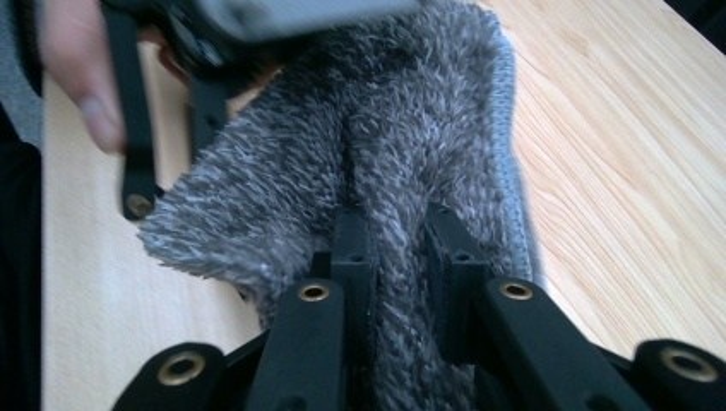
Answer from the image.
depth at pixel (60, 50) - 10.3 cm
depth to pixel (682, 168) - 28.7 cm
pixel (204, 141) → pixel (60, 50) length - 5.4 cm
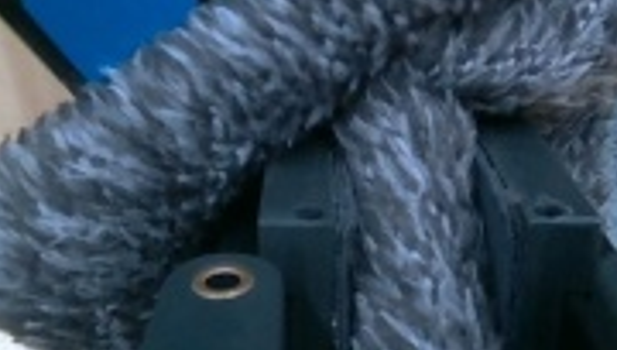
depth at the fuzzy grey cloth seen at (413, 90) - 8.6 cm
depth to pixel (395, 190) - 8.0 cm
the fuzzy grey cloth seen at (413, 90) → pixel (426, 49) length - 0.5 cm
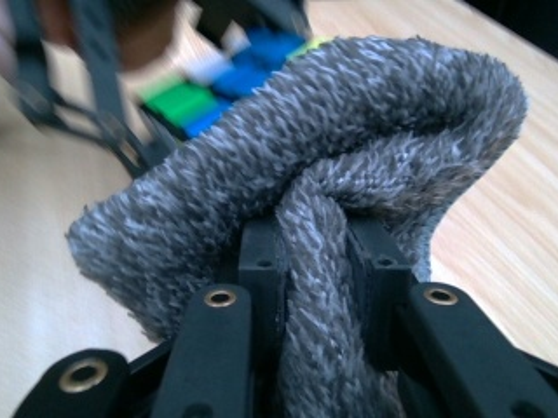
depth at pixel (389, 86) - 8.1 cm
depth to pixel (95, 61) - 13.3 cm
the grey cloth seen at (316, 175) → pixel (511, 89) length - 4.8 cm
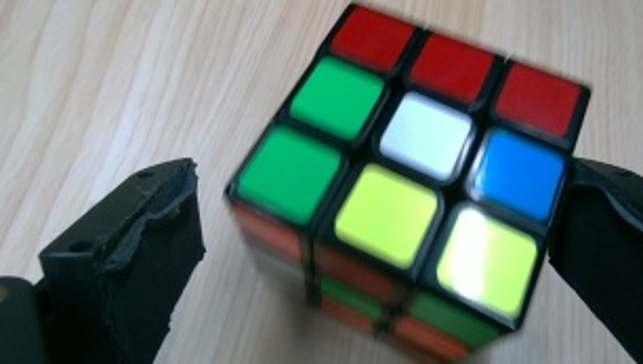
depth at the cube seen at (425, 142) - 8.1 cm
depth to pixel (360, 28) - 9.2 cm
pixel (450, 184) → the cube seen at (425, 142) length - 0.9 cm
